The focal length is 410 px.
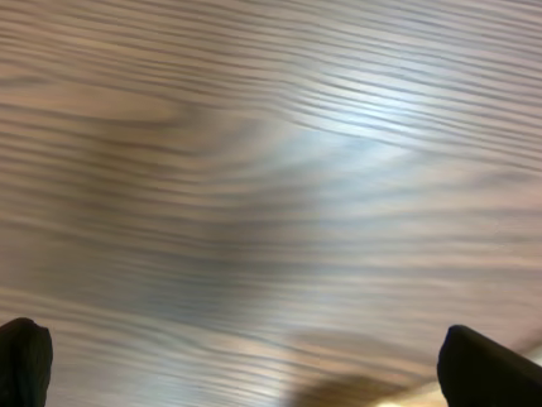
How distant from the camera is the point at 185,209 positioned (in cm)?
22.4

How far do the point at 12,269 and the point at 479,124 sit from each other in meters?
0.271

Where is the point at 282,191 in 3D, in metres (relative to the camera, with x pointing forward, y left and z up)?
(0.225, -0.006, 0.007)

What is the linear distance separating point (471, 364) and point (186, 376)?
19.2 cm

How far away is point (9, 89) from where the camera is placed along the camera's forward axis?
0.210 meters

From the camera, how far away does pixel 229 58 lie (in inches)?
8.36

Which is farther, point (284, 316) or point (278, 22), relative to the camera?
point (284, 316)

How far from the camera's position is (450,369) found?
0.095 m

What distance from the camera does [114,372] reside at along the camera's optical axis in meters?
0.239

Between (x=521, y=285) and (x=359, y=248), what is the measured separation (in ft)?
0.303

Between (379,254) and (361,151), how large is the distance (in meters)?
0.058

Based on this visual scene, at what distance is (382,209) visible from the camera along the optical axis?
22.8cm

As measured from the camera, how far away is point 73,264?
22.7 centimetres

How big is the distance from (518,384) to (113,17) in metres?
0.223

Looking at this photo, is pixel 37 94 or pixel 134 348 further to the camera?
pixel 134 348

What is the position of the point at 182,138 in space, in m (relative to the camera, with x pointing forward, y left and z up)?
(0.218, 0.048, 0.035)

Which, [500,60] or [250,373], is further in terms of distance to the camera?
[250,373]

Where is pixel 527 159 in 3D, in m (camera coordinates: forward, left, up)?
(0.226, -0.135, 0.023)

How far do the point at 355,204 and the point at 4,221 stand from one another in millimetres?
198

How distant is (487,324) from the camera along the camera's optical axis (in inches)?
9.46

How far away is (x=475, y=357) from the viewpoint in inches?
3.36
